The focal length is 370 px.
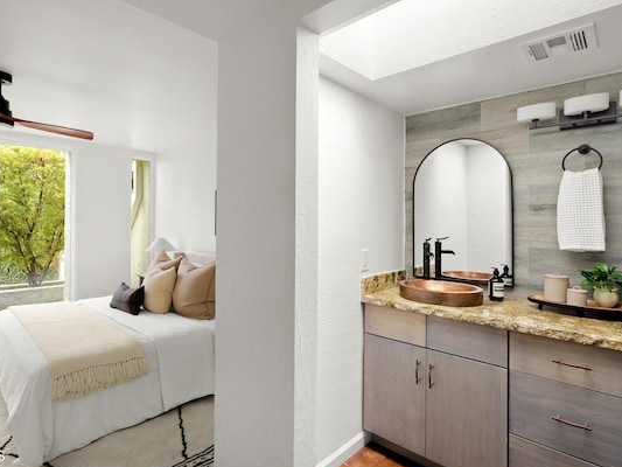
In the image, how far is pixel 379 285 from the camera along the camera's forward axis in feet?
8.28

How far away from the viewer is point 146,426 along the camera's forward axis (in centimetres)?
247

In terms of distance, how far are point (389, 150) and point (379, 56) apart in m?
0.69

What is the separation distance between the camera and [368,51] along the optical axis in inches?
83.1

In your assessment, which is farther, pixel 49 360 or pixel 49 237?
pixel 49 237

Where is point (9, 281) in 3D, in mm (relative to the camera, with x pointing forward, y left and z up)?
(4299, 3666, -589)

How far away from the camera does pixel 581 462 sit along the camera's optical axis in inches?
64.4

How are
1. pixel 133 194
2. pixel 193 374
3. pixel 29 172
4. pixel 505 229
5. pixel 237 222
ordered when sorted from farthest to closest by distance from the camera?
pixel 133 194, pixel 29 172, pixel 193 374, pixel 505 229, pixel 237 222

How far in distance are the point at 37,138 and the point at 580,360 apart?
18.3 ft

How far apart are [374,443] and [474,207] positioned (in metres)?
1.68

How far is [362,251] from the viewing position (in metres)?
2.36

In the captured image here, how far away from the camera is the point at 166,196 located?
5301mm

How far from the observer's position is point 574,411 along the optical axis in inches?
65.1

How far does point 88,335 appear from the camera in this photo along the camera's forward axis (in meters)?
2.62

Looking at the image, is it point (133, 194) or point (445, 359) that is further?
point (133, 194)

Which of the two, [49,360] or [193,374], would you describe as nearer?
[49,360]

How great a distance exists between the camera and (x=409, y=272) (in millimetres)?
2793

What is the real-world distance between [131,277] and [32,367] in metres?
3.37

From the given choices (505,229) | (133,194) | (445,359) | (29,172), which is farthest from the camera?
(133,194)

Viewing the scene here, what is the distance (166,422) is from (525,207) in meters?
2.79

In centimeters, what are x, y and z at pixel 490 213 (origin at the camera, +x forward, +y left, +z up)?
(246, -117, 14)

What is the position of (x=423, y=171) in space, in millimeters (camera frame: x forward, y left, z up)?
(2726, -818, 459)

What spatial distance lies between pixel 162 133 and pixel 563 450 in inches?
177
